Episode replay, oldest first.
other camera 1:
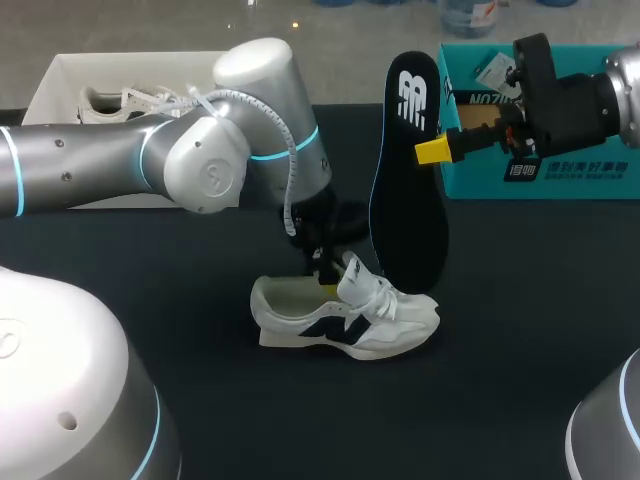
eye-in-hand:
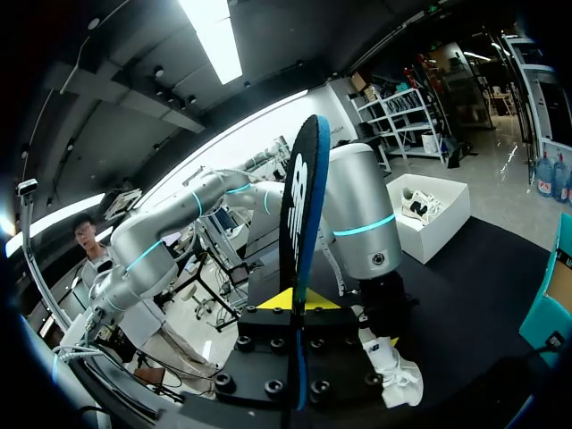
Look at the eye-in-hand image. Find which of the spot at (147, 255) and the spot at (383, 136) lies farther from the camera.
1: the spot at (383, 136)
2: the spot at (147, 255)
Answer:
1: the spot at (383, 136)
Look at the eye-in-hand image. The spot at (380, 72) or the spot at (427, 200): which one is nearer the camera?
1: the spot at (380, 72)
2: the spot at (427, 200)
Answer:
2: the spot at (427, 200)
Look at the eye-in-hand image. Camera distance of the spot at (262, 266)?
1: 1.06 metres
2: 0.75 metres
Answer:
1: 1.06 metres
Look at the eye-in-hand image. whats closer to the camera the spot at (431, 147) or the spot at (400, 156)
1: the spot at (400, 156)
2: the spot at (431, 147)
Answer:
2: the spot at (431, 147)
